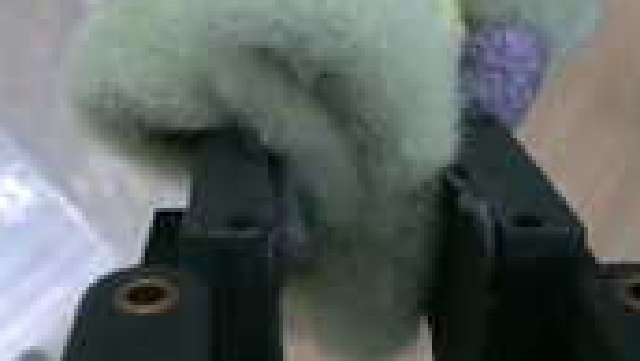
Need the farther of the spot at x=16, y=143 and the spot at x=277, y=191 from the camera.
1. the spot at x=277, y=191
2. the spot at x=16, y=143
2
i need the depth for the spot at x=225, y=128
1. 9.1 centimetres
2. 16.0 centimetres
1
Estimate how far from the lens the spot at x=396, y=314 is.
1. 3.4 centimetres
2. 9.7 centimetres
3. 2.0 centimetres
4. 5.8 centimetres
2
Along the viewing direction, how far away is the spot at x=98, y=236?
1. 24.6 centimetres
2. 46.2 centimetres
1
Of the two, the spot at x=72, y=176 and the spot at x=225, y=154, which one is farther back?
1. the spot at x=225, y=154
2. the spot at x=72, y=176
2
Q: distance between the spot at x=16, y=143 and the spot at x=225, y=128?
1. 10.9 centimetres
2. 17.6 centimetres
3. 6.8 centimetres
2
